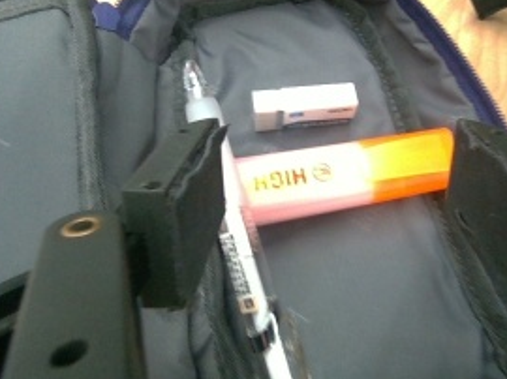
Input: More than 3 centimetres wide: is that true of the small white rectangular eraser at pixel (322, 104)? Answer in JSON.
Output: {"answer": false}
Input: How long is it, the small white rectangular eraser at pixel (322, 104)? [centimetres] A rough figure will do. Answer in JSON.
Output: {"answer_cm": 4}
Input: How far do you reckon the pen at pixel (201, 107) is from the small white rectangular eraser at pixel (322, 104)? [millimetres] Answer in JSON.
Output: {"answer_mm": 49}
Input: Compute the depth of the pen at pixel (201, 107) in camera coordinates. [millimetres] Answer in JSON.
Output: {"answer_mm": 164}
